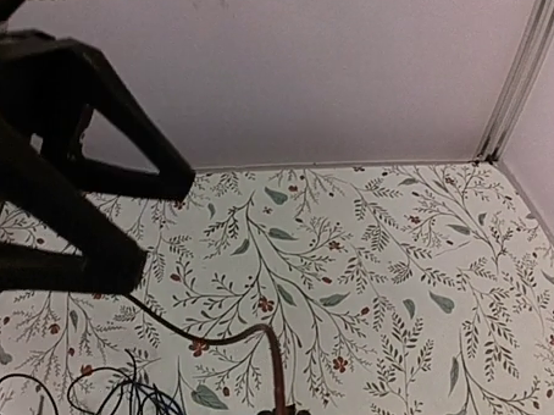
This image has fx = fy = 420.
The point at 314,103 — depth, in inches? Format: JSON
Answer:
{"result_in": 21.3}
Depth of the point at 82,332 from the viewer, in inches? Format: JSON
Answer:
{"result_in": 13.7}
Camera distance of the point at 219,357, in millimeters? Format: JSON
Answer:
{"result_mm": 346}
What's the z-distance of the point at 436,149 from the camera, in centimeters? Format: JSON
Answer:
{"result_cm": 62.9}
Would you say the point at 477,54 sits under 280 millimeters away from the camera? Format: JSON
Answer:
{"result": false}
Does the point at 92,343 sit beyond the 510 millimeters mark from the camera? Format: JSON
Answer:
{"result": false}
